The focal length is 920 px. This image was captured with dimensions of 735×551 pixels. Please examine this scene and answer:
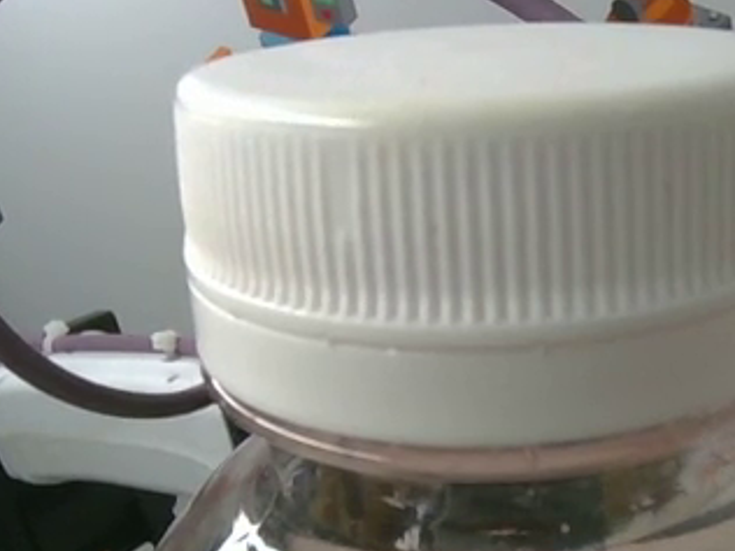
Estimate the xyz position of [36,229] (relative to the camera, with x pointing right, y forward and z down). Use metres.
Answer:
(-0.248, 0.749, -0.033)

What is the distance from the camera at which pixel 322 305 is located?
66mm

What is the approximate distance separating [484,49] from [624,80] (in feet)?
0.06

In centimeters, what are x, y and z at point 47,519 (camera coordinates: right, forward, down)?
(-14.5, 44.0, 11.3)

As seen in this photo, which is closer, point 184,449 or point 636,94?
point 636,94

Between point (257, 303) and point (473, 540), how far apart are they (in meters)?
0.02

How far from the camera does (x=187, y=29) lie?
710 millimetres

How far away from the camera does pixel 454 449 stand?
0.213ft

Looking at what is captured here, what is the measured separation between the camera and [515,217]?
0.198ft

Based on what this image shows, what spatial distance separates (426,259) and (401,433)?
0.01 meters

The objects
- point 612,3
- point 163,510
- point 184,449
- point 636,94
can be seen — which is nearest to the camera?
point 636,94

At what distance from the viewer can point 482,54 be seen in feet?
0.25

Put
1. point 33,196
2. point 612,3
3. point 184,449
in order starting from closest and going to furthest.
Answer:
1. point 184,449
2. point 612,3
3. point 33,196

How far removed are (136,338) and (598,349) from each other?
36.5cm

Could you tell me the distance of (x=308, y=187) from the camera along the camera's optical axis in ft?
0.21

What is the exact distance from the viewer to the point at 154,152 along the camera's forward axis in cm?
73.2

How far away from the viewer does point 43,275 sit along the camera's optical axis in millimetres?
757

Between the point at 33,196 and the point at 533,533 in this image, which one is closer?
the point at 533,533

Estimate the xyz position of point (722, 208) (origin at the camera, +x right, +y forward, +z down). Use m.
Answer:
(0.025, 0.063, -0.005)

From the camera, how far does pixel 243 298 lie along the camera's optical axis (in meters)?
0.07

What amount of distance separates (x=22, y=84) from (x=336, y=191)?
2.353 feet

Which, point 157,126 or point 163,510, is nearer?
point 163,510
